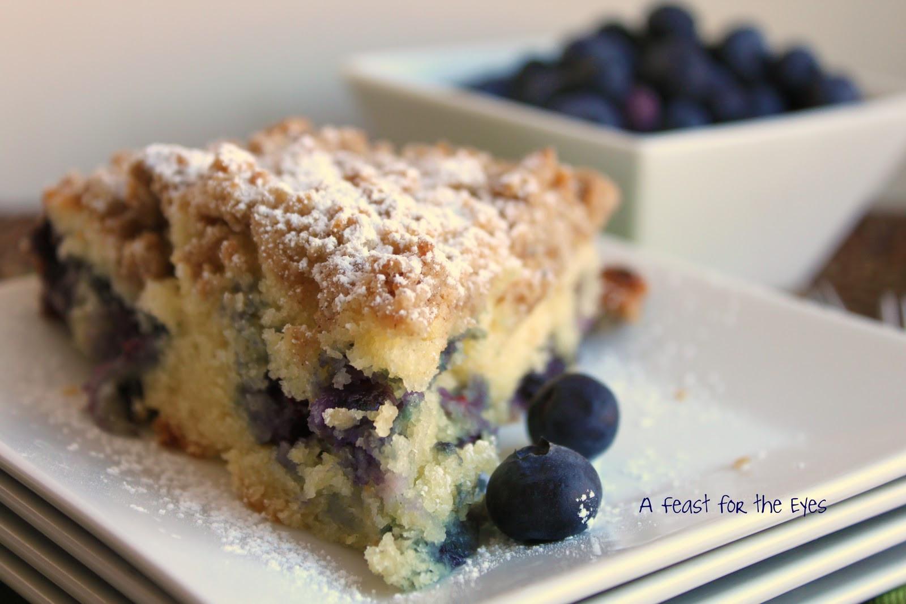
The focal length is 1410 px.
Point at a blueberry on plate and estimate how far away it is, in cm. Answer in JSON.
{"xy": [543, 493], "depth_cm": 18.1}
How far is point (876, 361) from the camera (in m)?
0.224
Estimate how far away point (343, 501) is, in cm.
18.8
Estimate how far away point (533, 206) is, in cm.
22.4
